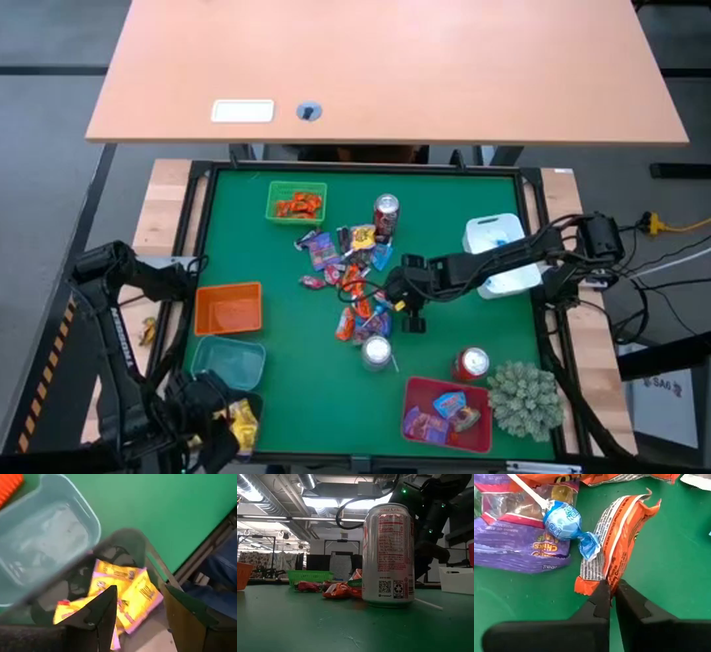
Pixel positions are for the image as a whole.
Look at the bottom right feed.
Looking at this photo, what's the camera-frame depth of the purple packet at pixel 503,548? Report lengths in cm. 8.8
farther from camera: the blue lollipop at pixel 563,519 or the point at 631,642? blue lollipop at pixel 563,519
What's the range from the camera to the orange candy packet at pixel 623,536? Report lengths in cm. 9.3
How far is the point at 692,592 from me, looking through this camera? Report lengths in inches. 4.7
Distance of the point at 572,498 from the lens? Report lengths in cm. 11.3
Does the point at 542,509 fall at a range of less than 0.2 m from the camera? Yep
